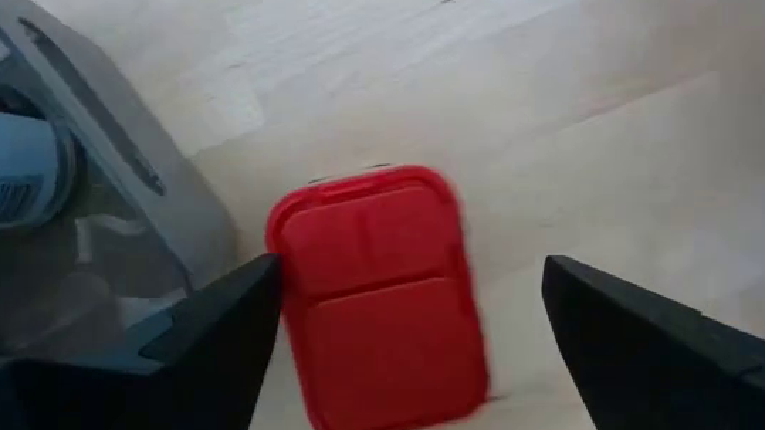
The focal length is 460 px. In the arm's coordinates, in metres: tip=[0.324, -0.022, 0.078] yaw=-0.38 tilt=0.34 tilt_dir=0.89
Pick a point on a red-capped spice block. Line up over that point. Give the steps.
Red-capped spice block: pixel (364, 234)
Going straight down, the gripper lands at: (400, 275)
Offset right in the image ≈ -0.008 m
Offset up in the image ≈ 0.010 m
Image right, in the arm's axes = (cos(yaw), sin(yaw)) = (cos(-0.38), sin(-0.38)) = (0.929, -0.371)
Image up, in the arm's axes = (-sin(yaw), cos(yaw)) = (0.371, 0.929)
Move = offset right × image right + offset up × image up = -0.008 × (0.929, -0.371) + 0.010 × (0.371, 0.929) = (-0.004, 0.012) m
Target = tip + move = (0.324, -0.022) + (-0.004, 0.012) = (0.320, -0.010) m
Length of the move = √((-0.004)² + 0.012²) = 0.013 m
Lined up to begin with (within 0.02 m)? 0.013 < 0.02, so yes
